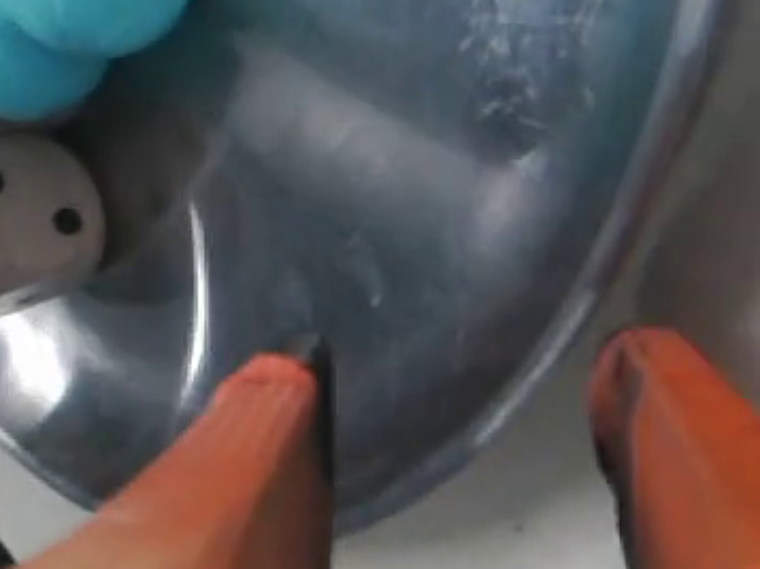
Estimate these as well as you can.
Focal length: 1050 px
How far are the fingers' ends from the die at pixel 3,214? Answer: 11.3 centimeters, roughly.
